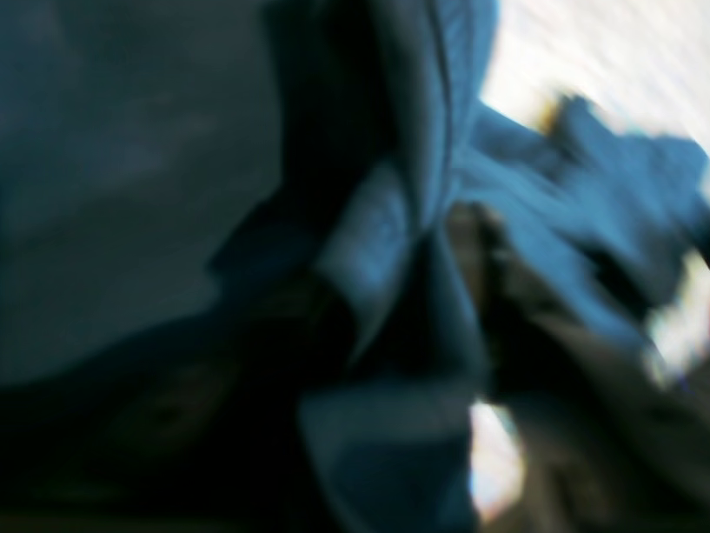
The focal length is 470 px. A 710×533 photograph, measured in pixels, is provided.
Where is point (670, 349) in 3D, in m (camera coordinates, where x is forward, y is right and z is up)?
(0.418, 0.305, -0.081)

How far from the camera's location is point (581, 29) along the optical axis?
24.0 cm

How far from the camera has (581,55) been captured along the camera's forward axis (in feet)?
0.799

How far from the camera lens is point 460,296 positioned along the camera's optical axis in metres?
0.092

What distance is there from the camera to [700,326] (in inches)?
18.21

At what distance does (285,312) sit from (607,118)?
0.260m

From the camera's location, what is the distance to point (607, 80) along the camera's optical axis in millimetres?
265

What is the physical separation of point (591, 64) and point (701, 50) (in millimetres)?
205

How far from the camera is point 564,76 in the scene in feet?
0.767

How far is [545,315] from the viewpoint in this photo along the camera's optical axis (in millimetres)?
77

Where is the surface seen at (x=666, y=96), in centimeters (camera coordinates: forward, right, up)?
(32.6, 23.6, 12.9)

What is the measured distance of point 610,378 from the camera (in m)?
0.064

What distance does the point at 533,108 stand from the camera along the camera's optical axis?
0.213 meters

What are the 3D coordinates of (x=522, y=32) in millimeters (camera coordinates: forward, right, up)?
(208, 78, 108)
